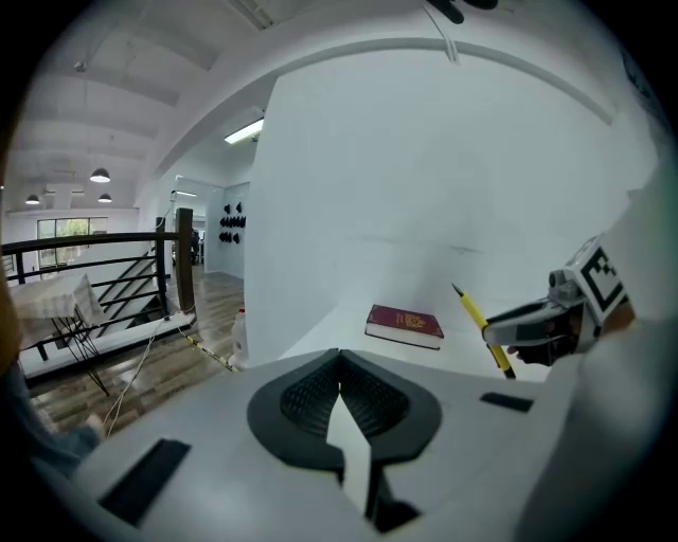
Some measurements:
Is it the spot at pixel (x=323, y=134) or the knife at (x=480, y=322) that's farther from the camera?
The spot at pixel (x=323, y=134)
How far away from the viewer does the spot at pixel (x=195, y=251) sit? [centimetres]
449.8 cm
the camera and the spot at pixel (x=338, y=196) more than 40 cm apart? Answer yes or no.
Yes
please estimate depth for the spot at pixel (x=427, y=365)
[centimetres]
32.5 cm
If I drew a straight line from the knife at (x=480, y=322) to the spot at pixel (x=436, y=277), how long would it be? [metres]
0.380 m
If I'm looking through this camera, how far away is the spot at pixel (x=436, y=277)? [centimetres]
50.4 cm
